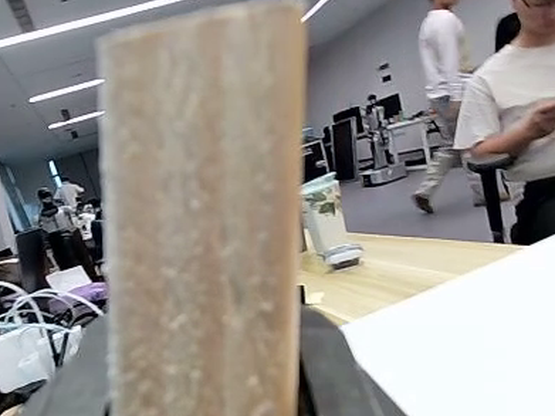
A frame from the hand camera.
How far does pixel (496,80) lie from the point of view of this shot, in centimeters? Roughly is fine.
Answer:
166cm
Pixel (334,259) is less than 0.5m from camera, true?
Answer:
No
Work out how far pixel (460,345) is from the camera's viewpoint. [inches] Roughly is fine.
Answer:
17in
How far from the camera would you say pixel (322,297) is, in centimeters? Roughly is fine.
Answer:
67cm
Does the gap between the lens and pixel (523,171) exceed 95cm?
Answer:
Yes
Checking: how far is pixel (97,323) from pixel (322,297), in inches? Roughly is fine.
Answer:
24in
